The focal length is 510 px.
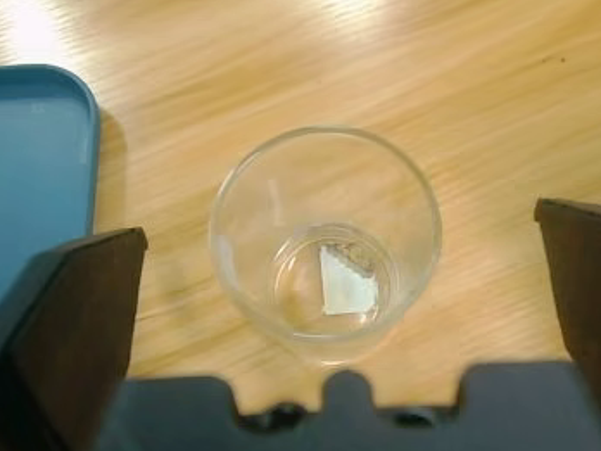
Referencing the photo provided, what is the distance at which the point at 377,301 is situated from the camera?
0.23m

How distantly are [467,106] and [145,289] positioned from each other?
18.2 cm

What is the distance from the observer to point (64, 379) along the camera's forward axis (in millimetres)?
85

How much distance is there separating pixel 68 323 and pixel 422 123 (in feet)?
0.69

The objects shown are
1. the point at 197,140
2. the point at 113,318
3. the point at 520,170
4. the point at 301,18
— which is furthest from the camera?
the point at 301,18

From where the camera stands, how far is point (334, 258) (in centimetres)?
23.8

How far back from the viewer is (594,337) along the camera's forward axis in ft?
0.30

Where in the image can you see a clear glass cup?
[325,242]

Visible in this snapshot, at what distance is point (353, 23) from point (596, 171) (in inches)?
5.82

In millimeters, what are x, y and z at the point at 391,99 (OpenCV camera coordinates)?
(47, -64, 267)

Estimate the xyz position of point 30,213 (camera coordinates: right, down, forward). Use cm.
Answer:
(-13.0, -0.5, 25.8)

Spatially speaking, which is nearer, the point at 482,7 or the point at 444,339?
the point at 444,339

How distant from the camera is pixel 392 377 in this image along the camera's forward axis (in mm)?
215

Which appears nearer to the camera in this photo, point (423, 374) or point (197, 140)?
point (423, 374)

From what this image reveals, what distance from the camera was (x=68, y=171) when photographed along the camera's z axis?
264 mm

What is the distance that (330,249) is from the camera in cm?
24.0

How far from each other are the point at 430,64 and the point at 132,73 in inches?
6.21

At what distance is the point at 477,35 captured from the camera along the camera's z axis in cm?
27.7
